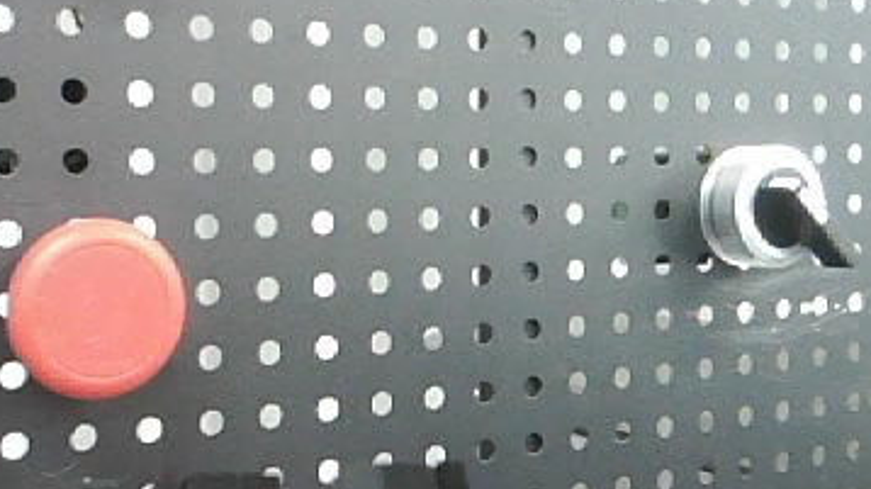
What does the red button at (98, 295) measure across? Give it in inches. around 1.5 inches
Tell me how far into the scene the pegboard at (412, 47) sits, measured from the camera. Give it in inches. around 12.4 inches
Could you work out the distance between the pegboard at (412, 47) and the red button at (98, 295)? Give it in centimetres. around 11.1 centimetres
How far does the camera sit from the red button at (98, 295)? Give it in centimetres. around 26.0 centimetres
